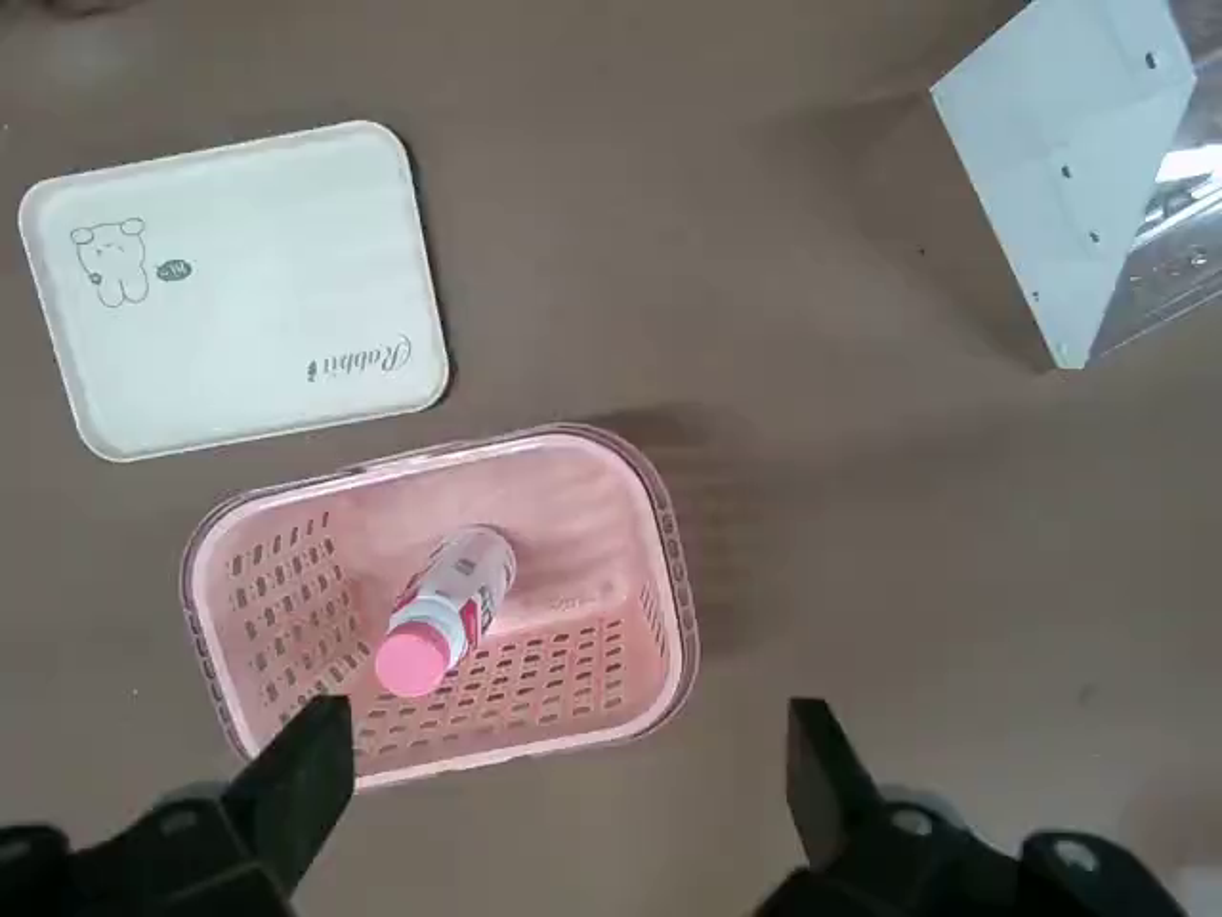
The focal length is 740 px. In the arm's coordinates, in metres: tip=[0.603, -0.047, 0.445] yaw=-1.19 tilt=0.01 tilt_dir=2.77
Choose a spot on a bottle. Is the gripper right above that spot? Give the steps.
Bottle: pixel (447, 606)
Where the gripper would land: (618, 456)
Gap right in the picture ~ -0.100 m
Gap up in the picture ~ -0.071 m
Picture right, in the arm's axes = (cos(yaw), sin(yaw)) = (cos(-1.19), sin(-1.19)) = (0.372, -0.928)
Picture up, in the arm's axes = (-sin(yaw), cos(yaw)) = (0.928, 0.372)
Move = gap right * picture right + gap up * picture up = -0.100 * (0.372, -0.928) + (-0.071) * (0.928, 0.372) = (-0.103, 0.066) m
Target = tip + move = (0.603, -0.047) + (-0.103, 0.066) = (0.500, 0.019) m
Distance to move = sqrt((-0.103)**2 + 0.066**2) = 0.122 m
Lined up (within 0.02 m)? 0.122 >= 0.02, so no
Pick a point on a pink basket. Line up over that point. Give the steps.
Pink basket: pixel (294, 572)
Where the gripper would land: (618, 456)
Gap right in the picture ~ -0.233 m
Gap up in the picture ~ -0.075 m
Picture right, in the arm's axes = (cos(yaw), sin(yaw)) = (cos(-1.19), sin(-1.19)) = (0.372, -0.928)
Picture up, in the arm's axes = (-sin(yaw), cos(yaw)) = (0.928, 0.372)
Move = gap right * picture right + gap up * picture up = -0.233 * (0.372, -0.928) + (-0.075) * (0.928, 0.372) = (-0.156, 0.188) m
Target = tip + move = (0.603, -0.047) + (-0.156, 0.188) = (0.447, 0.141) m
Distance to move = sqrt((-0.156)**2 + 0.188**2) = 0.244 m
Lined up before moving (within 0.02 m)? 0.244 >= 0.02, so no
